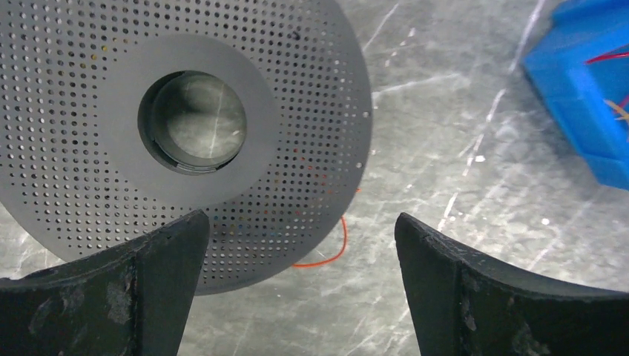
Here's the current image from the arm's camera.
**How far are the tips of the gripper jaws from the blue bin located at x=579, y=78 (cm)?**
The gap from the gripper tips to the blue bin located at x=579, y=78 is around 23 centimeters.

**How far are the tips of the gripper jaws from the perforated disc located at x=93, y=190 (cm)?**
The gap from the gripper tips to the perforated disc located at x=93, y=190 is around 11 centimeters.

